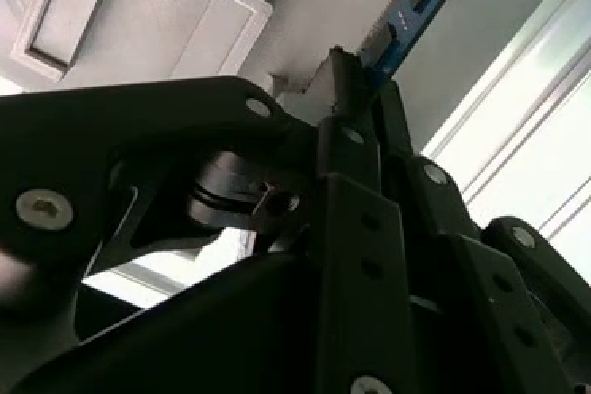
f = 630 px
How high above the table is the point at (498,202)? It's 0.0 centimetres up.
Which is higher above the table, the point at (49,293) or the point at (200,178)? It's the point at (49,293).
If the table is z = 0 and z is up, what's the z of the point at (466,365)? It's 13.7 centimetres up.
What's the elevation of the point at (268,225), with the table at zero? It's 10.8 centimetres up.
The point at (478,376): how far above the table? It's 14.0 centimetres up.
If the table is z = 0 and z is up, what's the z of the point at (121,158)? Its height is 11.7 centimetres.
